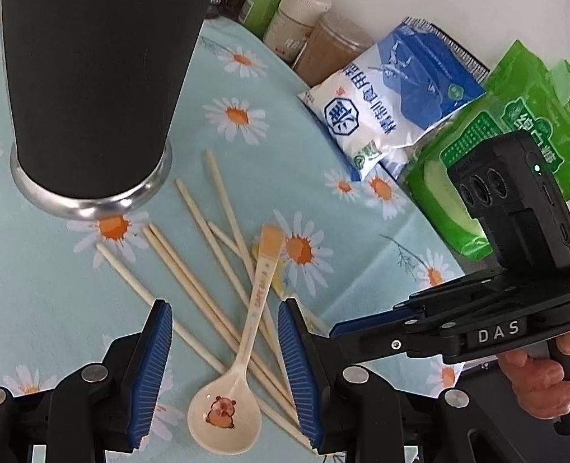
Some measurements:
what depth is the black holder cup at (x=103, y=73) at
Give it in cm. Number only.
11.7
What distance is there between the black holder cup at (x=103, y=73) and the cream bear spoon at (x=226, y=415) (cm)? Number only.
18.7
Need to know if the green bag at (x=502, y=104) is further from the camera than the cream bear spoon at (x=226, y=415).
Yes
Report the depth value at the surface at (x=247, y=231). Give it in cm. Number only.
24.8
